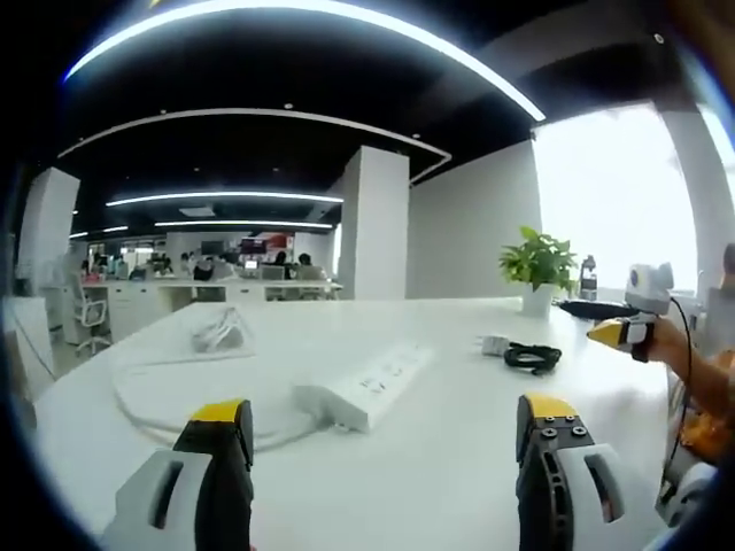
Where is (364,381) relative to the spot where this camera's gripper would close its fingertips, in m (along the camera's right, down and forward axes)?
(-0.011, 0.041, 0.103)

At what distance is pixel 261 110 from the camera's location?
200.3 centimetres

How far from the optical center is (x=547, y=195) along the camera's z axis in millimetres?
1972

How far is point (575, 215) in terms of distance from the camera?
67.20 inches

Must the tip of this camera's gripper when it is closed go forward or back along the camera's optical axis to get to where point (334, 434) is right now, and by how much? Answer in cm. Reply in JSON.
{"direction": "forward", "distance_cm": 5.4}

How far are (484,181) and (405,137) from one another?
1149mm

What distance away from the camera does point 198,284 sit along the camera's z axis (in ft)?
6.926

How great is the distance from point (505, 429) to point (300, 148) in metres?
3.867

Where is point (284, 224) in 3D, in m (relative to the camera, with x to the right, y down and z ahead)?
(-2.135, -1.462, 5.079)

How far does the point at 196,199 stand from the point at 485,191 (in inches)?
210.70

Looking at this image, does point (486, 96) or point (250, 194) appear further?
point (250, 194)

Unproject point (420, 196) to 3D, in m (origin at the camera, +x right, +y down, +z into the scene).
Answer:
(0.697, -1.523, 3.780)

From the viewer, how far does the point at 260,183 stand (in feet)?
13.184

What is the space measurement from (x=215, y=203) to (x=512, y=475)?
5869mm

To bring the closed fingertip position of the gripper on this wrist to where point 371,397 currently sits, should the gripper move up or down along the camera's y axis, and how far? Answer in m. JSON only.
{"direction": "down", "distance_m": 0.048}

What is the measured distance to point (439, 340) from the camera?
48.5 centimetres

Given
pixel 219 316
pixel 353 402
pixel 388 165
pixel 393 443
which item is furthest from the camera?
pixel 388 165

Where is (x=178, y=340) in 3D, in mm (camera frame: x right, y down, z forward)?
(-384, 98, 342)

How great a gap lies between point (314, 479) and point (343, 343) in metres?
0.323

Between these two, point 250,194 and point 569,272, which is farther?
point 250,194

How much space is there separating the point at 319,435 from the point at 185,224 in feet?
19.852

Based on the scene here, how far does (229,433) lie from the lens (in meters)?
0.067

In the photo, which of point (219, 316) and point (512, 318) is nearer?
point (219, 316)

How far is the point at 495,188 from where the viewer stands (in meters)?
2.518

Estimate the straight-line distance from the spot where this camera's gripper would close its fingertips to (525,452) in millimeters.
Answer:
85

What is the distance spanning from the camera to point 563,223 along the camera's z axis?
1.852 metres

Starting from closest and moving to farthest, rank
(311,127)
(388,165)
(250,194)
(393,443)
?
(393,443), (311,127), (388,165), (250,194)
